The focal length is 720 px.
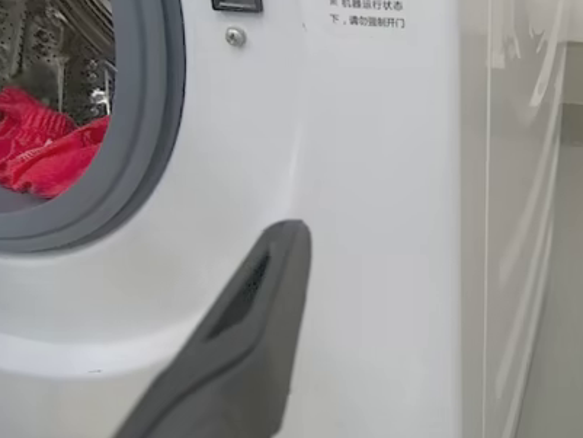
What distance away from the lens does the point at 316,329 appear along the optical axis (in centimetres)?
36.3

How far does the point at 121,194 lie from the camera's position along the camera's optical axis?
0.390m

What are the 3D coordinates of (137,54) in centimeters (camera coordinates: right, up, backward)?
(-6.8, 7.4, -33.2)

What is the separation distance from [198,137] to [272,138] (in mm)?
41

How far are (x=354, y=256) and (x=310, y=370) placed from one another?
0.085 m

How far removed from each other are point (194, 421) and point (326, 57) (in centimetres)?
21.4

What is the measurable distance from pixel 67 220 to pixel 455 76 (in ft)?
0.809

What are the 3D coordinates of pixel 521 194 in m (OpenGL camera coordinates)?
(0.148, 0.016, -0.451)

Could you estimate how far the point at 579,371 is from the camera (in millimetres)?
695

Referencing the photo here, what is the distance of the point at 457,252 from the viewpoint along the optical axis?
303 mm

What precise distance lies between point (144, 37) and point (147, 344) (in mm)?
194

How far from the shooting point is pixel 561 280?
2.660ft

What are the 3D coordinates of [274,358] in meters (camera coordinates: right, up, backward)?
(-0.002, -0.017, -0.092)

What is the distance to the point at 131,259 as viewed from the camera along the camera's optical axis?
1.378 feet

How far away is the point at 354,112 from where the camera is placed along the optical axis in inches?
11.18

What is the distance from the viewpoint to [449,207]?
0.955ft

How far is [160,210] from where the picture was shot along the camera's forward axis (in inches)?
15.32

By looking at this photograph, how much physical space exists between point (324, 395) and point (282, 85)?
170 mm
